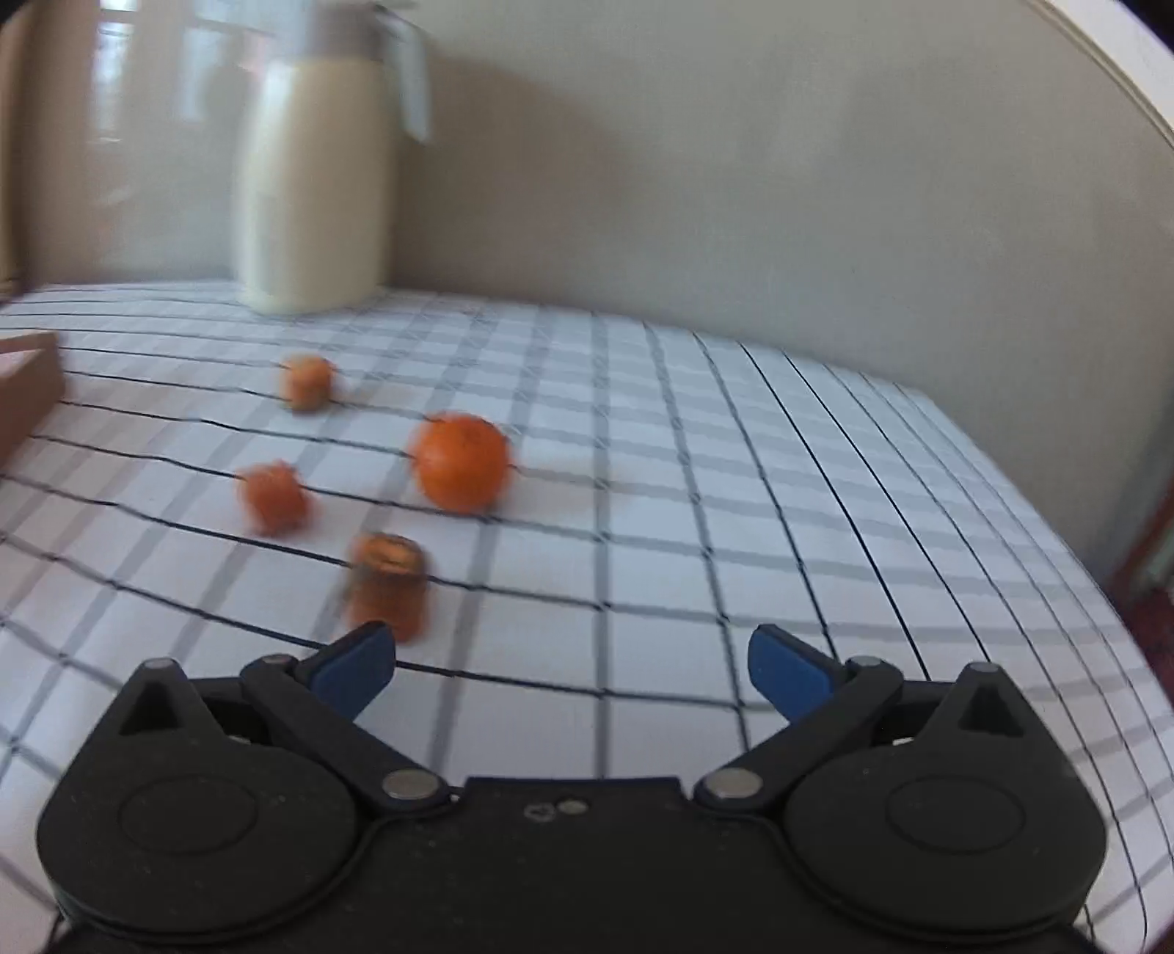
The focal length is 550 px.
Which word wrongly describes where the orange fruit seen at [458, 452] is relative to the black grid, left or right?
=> Right.
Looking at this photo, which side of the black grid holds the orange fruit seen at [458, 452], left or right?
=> Left.
